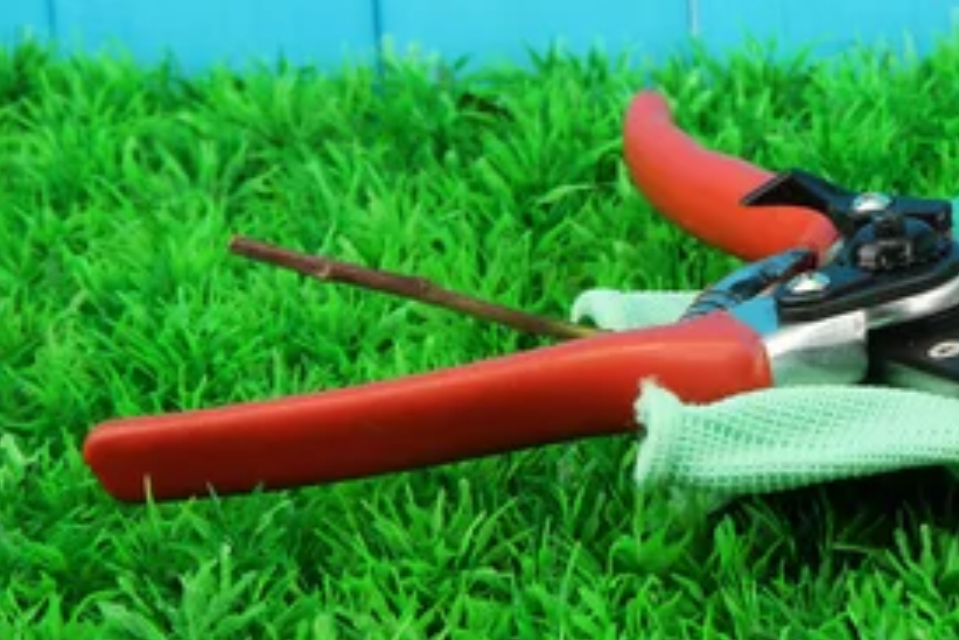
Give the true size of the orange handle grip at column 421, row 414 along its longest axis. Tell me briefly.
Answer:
Maybe 119 mm.
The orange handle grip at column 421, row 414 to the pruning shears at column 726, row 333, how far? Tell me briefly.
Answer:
Looks like 56 mm.
